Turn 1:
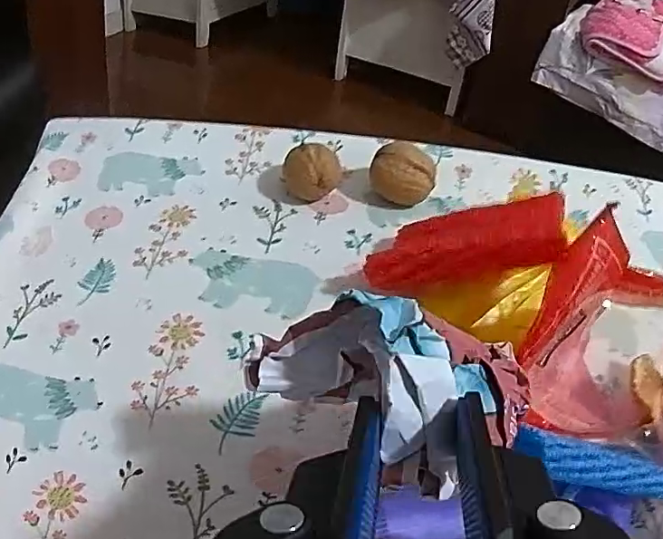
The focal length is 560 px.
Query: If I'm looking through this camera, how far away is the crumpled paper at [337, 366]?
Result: 13.6 cm
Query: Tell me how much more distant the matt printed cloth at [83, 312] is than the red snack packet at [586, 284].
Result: 5.9 cm
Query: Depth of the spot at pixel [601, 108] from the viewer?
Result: 113.3 cm
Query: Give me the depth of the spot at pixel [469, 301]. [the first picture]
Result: 22.9 cm
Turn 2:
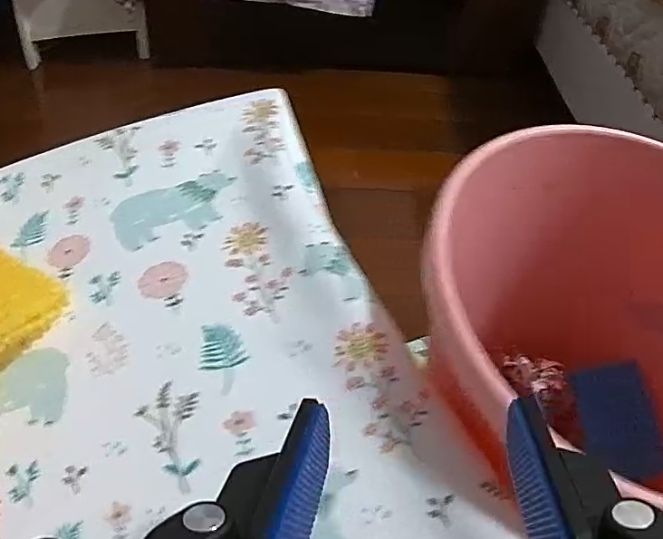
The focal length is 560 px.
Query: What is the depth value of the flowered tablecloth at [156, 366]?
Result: 22.2 cm
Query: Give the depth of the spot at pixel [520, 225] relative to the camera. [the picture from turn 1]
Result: 21.3 cm
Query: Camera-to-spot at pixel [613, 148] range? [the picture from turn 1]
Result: 123.0 cm
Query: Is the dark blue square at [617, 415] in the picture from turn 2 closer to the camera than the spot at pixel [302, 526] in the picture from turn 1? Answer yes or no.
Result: No
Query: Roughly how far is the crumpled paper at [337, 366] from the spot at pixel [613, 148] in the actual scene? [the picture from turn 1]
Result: 133.2 cm
